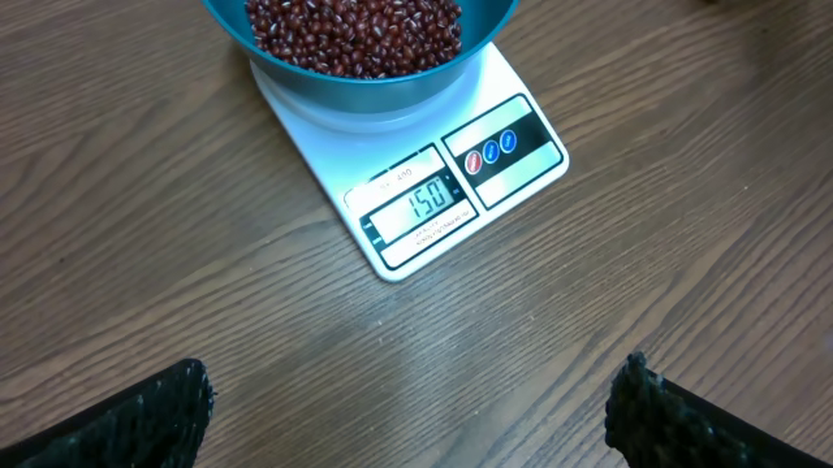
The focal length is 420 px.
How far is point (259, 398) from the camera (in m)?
0.246
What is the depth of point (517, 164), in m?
0.279
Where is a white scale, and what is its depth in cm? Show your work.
Position in the image: (426, 168)
Endpoints: (318, 178), (505, 60)
Size in pixels = √((505 - 318)² + (178 - 60)²) = 221 px
True size ≈ 15.0 cm
Distance from the camera = focal length × true size / size in pixels = 420 × 15.0 / 221 = 28.5 cm
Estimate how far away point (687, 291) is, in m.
0.290
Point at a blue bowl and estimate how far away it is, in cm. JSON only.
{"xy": [352, 95], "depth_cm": 20.5}
